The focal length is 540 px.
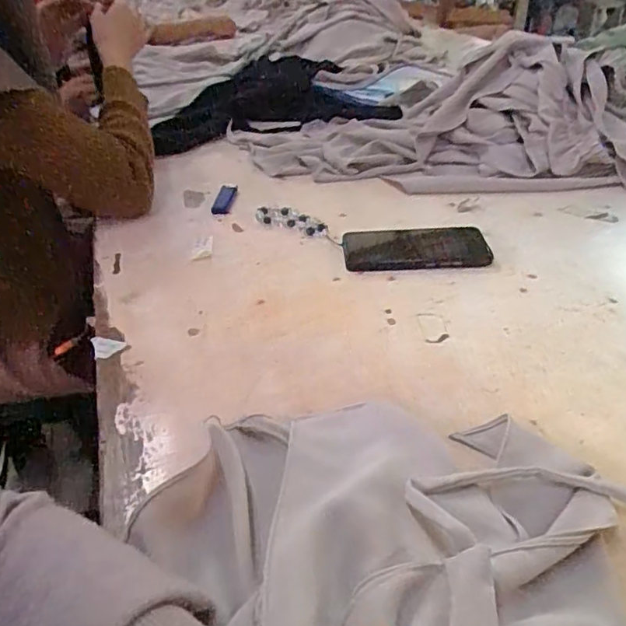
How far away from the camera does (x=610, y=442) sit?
0.397 meters

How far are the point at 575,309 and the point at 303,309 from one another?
266 millimetres

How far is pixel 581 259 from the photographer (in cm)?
59.5

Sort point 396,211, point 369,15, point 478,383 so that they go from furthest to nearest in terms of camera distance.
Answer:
point 369,15 > point 396,211 > point 478,383

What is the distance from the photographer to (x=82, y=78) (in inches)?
32.08

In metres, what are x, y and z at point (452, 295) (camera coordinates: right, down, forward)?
(0.143, -0.018, 0.556)

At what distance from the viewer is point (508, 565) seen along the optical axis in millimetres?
297

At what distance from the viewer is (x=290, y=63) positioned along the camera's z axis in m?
1.208

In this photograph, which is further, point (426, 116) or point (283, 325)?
point (426, 116)

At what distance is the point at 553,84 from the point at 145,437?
29.07 inches

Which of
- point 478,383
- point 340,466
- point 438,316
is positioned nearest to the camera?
point 340,466

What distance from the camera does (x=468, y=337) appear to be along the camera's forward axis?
50.2 centimetres

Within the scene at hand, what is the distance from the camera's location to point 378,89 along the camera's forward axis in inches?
45.14

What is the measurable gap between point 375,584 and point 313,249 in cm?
42.5

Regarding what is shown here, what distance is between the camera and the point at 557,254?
0.604 meters

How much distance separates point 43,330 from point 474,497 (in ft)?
2.092

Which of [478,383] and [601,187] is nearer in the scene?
[478,383]

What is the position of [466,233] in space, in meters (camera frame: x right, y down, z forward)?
(0.178, -0.093, 0.625)

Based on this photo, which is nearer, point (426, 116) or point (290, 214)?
point (290, 214)

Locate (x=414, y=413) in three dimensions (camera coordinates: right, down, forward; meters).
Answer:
(0.078, 0.077, 0.421)

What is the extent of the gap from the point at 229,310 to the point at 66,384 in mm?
380

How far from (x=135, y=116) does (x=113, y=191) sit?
0.128 metres

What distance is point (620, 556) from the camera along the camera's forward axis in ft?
1.079
